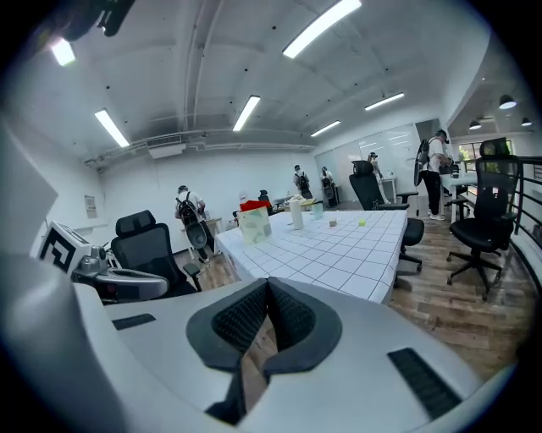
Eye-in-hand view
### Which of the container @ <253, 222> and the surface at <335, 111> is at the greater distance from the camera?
The surface at <335, 111>

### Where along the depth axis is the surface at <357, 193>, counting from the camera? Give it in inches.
42.2 in

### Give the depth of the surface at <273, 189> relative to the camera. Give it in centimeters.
478.2 cm

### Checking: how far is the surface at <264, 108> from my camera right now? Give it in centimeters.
344.7 cm

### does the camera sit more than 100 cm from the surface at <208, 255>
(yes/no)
Yes

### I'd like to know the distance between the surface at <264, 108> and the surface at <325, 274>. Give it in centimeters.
475.9 cm

